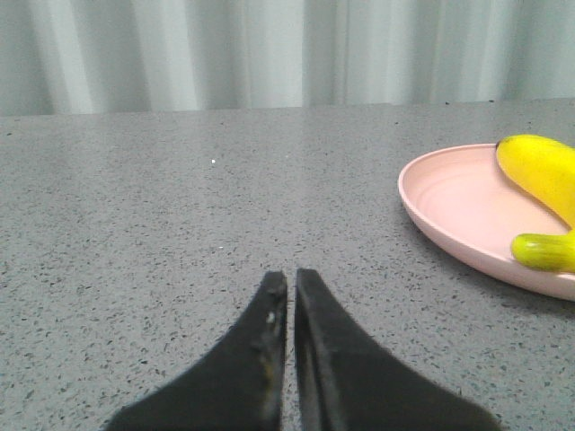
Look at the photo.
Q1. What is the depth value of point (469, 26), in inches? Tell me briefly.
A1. The camera is separated from point (469, 26) by 24.2in.

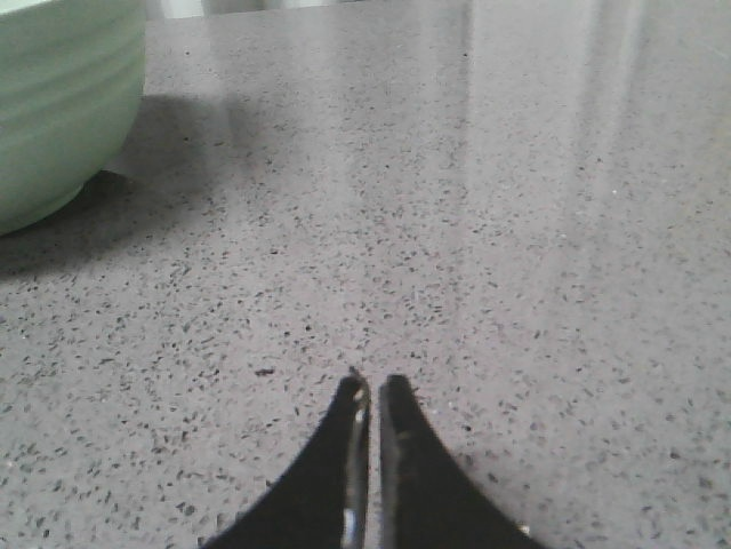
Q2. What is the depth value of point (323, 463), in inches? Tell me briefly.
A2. The camera is separated from point (323, 463) by 3.2in.

